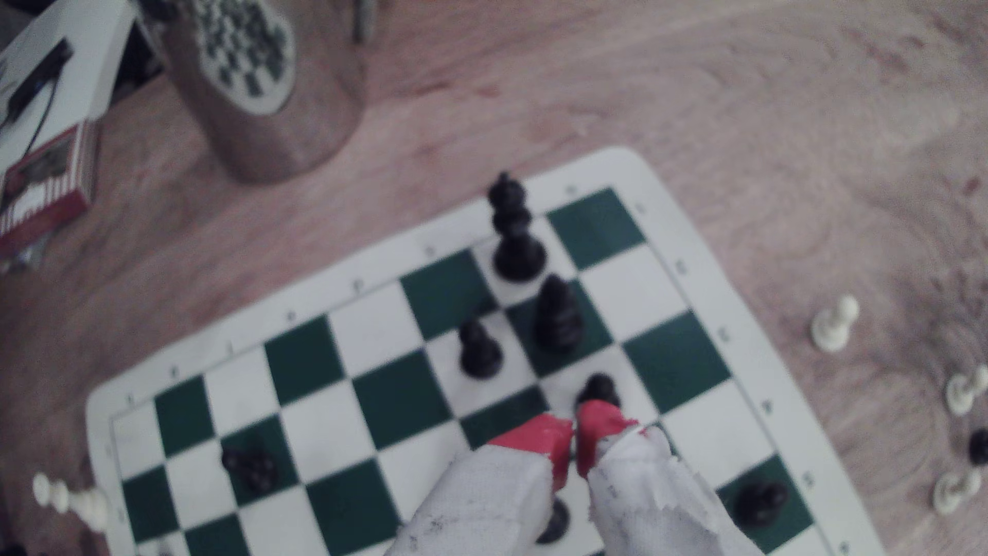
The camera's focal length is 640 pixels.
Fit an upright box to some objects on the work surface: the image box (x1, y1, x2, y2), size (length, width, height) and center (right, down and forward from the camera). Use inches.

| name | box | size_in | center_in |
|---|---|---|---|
| white chess pawn | [932, 470, 982, 515] | [0.9, 0.7, 0.6] | [8.0, 3.7, 7.6] |
| white chess pawn | [811, 295, 860, 353] | [0.7, 0.6, 1.1] | [5.7, 0.8, 9.3] |

